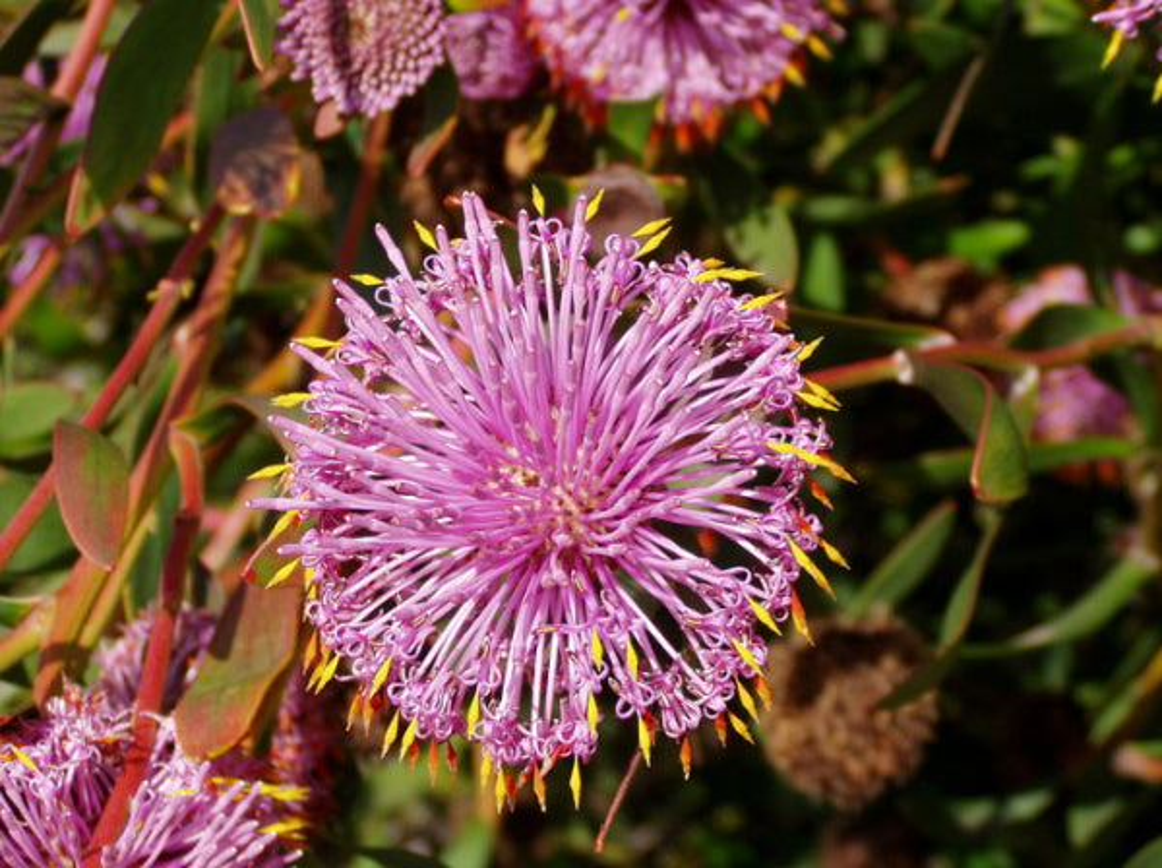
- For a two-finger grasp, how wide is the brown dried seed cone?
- 2.1 cm
